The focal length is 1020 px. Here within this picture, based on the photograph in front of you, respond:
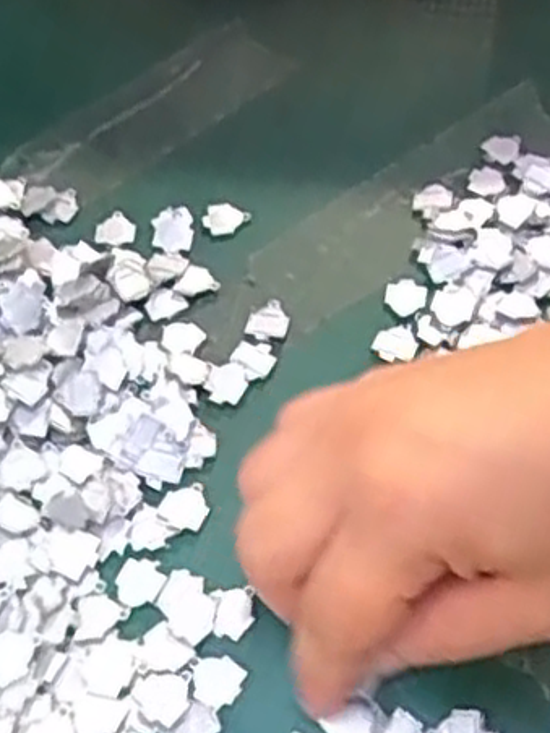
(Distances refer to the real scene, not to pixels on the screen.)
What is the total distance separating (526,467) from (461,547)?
0.023 m

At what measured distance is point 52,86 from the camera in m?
0.424

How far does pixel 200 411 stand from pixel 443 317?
0.088m

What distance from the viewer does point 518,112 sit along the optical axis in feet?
1.311

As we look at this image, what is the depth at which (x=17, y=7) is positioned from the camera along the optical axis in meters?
0.454

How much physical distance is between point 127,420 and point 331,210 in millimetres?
114

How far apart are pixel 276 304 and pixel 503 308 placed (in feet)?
0.254

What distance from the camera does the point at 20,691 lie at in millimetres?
280

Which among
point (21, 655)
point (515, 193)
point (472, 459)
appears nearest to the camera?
point (472, 459)

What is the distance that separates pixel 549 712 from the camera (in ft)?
0.899

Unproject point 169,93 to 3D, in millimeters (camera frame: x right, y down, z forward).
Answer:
(-43, -112, 415)

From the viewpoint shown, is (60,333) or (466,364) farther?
(60,333)

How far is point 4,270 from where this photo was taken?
0.350 m

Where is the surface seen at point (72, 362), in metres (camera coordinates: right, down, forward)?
(-0.065, -0.002, 0.330)

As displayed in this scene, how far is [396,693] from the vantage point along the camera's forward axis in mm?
277

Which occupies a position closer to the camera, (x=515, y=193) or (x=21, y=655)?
(x=21, y=655)

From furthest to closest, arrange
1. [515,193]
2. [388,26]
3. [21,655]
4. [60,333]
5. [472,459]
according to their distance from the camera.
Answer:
[388,26], [515,193], [60,333], [21,655], [472,459]

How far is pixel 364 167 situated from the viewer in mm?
388

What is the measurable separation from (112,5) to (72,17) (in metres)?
0.019

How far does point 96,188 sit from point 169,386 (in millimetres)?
99

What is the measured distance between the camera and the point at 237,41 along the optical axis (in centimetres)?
42.9

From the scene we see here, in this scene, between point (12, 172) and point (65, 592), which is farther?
point (12, 172)

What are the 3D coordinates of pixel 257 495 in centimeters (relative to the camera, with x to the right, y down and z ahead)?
(-0.4, 3.3, 26.7)
